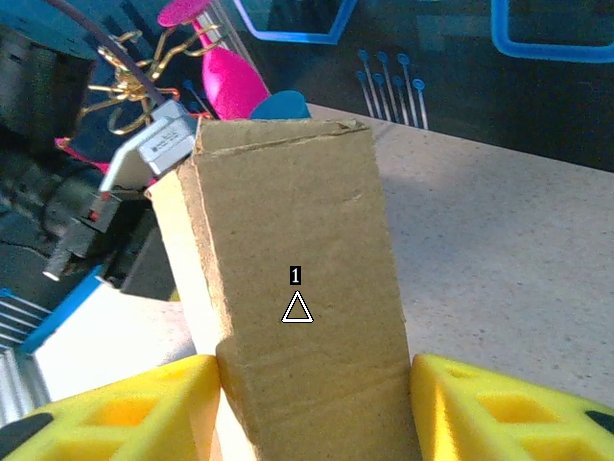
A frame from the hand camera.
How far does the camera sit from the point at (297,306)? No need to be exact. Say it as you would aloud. three inches
